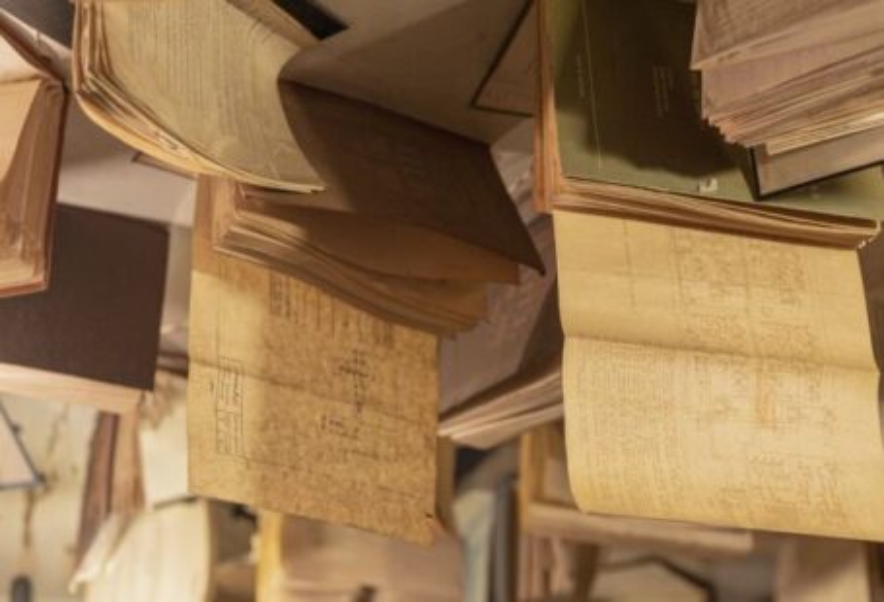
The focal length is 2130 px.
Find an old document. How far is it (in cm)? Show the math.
Pixel: (306, 401)
Edge pixels: (193, 276), (430, 540)
Size in pixels = sqrt((430 - 193)^2 + (540 - 276)^2) = 355 px
True size ≈ 29.0 cm
Depth = focal length * true size / size in pixels = 2130 * 29.0 / 355 = 174.0 cm
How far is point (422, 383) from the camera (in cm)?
181.8
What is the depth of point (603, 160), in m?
1.589
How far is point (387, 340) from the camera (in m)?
1.811
